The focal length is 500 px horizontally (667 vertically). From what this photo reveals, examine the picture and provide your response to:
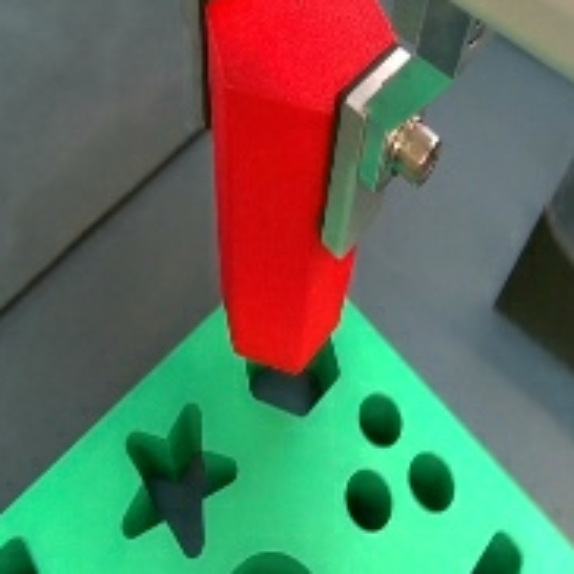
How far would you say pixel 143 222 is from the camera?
36.4 cm

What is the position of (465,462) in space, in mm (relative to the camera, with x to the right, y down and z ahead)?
(85, 63, 246)

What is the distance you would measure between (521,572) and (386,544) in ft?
0.191

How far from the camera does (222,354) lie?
10.39 inches

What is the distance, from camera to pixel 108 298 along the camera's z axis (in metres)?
0.333

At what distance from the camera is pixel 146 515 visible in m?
0.243

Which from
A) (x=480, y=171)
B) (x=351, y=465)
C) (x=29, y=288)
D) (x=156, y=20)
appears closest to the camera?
(x=351, y=465)

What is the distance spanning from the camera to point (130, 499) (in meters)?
0.228

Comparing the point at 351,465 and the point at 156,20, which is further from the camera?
the point at 156,20

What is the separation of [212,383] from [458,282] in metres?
0.191

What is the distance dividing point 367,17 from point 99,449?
0.193 meters

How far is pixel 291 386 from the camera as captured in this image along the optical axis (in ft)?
1.011

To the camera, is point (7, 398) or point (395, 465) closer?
point (395, 465)

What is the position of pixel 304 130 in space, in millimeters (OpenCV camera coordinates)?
(4, -28, 116)

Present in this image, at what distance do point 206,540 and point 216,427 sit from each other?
41 millimetres

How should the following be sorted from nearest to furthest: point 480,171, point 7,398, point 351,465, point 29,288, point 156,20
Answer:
point 351,465 < point 7,398 < point 29,288 < point 156,20 < point 480,171

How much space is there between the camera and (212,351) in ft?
0.868

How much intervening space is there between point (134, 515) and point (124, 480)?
0.53 inches

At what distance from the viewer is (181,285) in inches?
13.41

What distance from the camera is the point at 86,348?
1.033 ft

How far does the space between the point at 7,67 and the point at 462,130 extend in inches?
13.95

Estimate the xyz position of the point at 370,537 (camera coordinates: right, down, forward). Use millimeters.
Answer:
(37, 84, 227)

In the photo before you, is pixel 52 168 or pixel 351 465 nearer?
pixel 351 465
